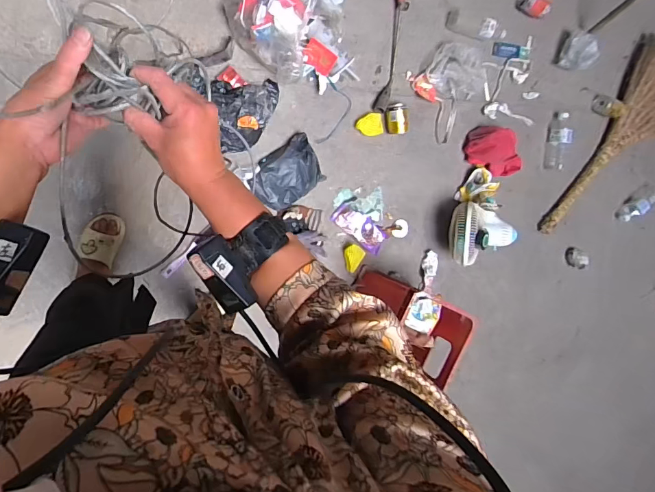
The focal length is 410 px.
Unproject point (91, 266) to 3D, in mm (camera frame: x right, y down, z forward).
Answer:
(-622, 53, 1012)

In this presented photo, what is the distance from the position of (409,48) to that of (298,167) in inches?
20.39

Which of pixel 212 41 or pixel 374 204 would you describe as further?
pixel 374 204

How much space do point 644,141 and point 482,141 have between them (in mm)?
646

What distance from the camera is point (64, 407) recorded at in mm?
182

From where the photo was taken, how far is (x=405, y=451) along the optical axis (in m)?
0.267

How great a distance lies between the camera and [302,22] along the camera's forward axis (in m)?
1.013

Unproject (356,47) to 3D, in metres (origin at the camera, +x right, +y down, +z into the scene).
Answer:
(0.081, -0.598, 1.206)

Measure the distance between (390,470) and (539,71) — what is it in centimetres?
156.1

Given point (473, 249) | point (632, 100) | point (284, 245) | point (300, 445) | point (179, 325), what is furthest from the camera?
point (632, 100)

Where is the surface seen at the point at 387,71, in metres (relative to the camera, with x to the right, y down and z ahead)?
(0.181, -0.546, 1.270)

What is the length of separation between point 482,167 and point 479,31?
42.4 centimetres

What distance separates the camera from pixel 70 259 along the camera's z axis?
99.8 centimetres

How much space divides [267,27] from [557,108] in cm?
109.7

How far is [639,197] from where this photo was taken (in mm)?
1723

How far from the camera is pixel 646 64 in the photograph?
1.487m

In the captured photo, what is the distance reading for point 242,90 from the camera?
42.66 inches

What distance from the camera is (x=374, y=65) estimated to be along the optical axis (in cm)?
124.7

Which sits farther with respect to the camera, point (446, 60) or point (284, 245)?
point (446, 60)

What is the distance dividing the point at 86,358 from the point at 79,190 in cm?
89.2

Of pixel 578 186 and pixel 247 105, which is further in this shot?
pixel 578 186

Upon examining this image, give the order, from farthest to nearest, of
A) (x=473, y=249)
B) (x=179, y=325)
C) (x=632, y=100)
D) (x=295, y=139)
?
(x=632, y=100), (x=473, y=249), (x=295, y=139), (x=179, y=325)

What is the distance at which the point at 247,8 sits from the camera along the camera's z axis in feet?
3.184
